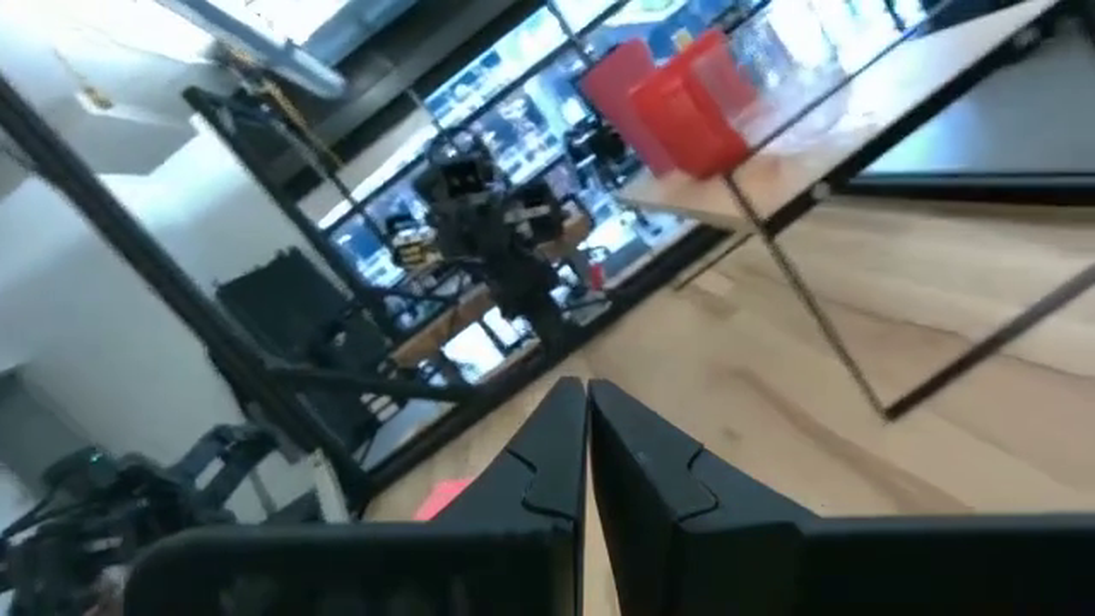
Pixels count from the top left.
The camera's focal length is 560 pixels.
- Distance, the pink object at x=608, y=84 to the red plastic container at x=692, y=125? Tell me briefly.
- Roughly 6.9in.
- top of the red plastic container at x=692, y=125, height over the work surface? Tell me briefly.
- It reaches 9.1in.
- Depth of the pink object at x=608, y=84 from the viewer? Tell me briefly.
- Around 22.0in.
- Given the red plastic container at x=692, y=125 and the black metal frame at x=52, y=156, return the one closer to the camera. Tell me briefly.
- The red plastic container is the nearer one.
